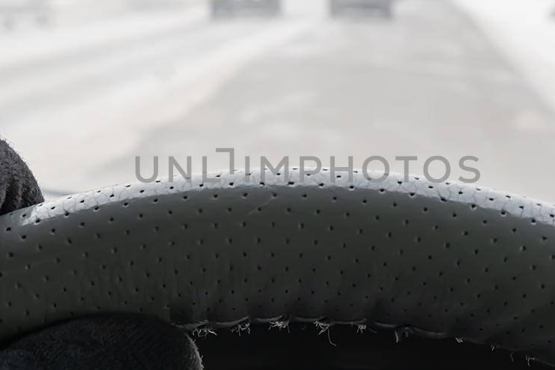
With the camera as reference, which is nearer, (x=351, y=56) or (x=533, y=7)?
(x=351, y=56)

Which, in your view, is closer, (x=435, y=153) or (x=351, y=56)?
(x=435, y=153)

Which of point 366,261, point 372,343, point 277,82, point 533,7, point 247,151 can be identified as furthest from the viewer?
point 533,7

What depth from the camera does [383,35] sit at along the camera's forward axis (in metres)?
22.4

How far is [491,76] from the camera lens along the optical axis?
47.1 ft

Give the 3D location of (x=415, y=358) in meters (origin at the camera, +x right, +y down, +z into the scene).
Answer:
(0.22, 0.28, 1.75)

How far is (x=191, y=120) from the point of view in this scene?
1006cm

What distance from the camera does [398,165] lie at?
1.79 meters

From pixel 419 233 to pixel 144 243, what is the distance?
312 millimetres

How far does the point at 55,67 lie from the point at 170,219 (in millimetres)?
15208

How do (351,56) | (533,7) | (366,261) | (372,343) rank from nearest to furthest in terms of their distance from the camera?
(366,261) < (372,343) < (351,56) < (533,7)

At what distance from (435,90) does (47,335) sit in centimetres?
1144

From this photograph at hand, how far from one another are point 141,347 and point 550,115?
9.80 meters

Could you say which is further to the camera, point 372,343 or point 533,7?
point 533,7

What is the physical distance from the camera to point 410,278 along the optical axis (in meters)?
1.24

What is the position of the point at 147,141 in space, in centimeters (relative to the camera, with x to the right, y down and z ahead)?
(-105, -35, 893)

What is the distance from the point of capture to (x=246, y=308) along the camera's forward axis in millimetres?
1296

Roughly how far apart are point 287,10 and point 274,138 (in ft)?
80.9

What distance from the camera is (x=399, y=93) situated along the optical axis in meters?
11.9

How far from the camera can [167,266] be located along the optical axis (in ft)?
4.12

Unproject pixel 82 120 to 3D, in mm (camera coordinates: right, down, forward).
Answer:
(-1819, -597, 10290)

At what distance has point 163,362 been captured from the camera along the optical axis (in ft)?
4.16

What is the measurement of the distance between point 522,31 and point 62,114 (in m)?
17.0
